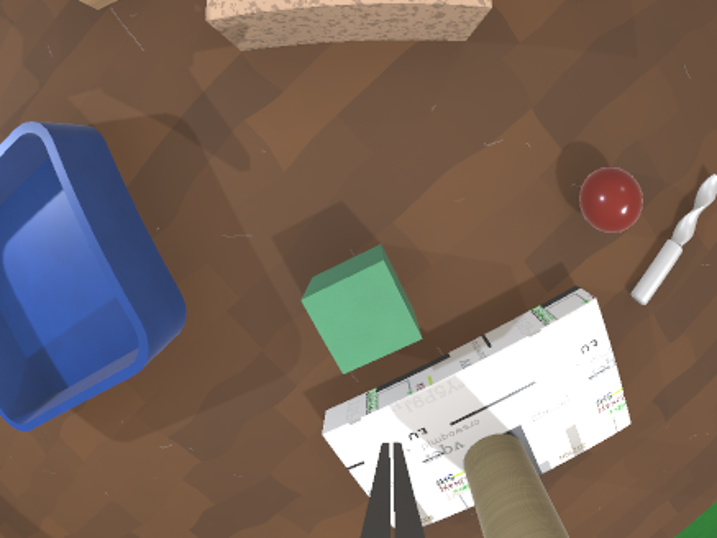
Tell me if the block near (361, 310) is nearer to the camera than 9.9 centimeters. nope
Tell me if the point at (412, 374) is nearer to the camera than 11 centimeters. nope
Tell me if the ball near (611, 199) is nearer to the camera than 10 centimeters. nope
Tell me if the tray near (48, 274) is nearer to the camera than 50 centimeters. yep
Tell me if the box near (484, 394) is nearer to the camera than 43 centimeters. yep
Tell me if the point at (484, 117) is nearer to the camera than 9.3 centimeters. nope
